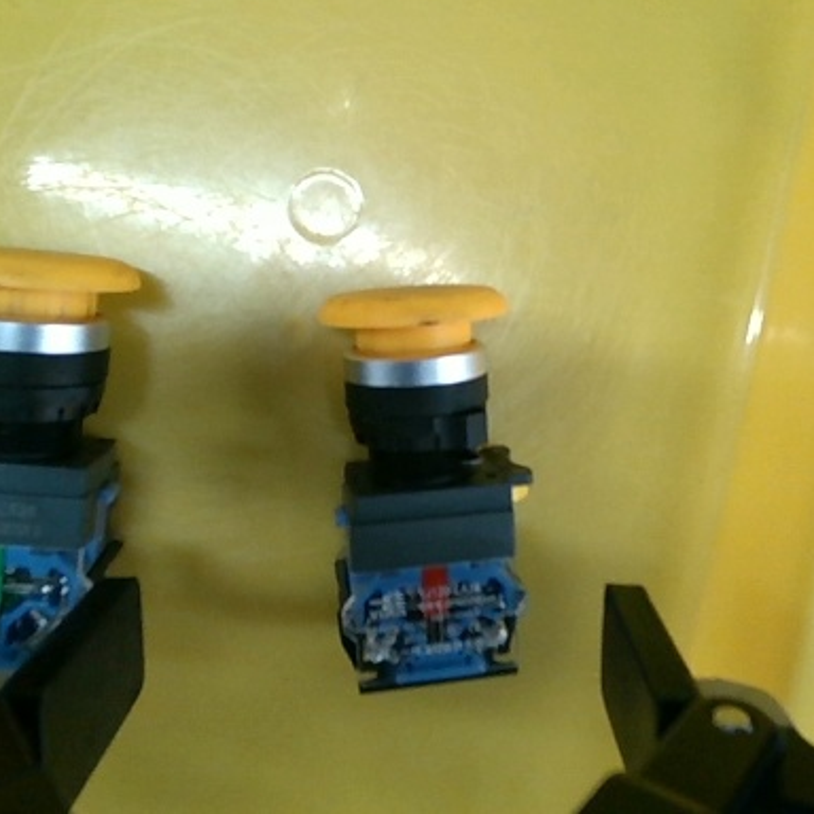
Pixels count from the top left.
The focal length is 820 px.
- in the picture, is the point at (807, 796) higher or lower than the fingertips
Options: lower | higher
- lower
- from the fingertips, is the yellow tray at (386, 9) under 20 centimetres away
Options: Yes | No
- Yes
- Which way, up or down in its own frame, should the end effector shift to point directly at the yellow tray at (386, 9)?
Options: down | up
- up
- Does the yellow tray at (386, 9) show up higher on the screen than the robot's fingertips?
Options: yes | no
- yes
